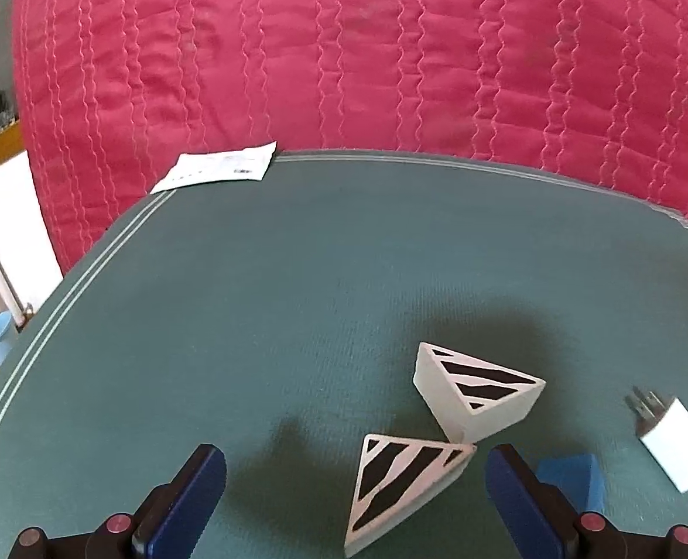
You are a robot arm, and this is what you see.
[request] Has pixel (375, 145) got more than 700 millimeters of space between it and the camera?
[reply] nope
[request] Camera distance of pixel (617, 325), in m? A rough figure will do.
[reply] 0.20
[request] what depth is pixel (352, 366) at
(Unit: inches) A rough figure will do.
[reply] 7
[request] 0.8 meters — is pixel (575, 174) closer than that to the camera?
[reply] yep
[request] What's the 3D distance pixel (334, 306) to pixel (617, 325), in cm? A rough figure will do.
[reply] 20
